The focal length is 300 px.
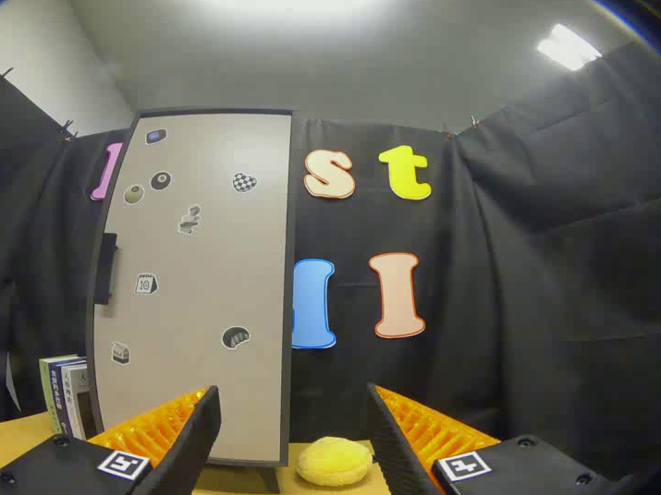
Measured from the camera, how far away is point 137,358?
16.69 inches

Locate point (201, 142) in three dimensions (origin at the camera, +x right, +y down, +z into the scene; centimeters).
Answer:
(-26.3, -25.9, 56.0)

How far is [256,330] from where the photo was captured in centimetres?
48.5

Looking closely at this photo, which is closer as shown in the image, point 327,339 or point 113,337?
point 113,337

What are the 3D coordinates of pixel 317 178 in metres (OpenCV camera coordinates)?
(-0.046, -0.307, 1.147)

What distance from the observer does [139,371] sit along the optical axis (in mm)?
418

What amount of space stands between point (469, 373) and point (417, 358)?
199 millimetres

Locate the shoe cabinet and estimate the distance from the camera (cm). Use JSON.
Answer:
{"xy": [196, 288], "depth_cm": 48.3}

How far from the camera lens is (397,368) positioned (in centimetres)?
95.1

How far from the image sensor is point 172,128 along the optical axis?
55.9cm

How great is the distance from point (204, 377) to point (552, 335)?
94.9 centimetres

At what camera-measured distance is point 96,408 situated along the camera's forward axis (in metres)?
0.374

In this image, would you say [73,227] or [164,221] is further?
[73,227]

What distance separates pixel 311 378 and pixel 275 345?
53.4 cm

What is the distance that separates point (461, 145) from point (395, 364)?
1.058 meters

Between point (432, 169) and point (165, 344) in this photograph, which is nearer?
point (165, 344)

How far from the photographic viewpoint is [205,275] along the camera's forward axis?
19.39 inches

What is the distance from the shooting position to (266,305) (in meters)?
0.500
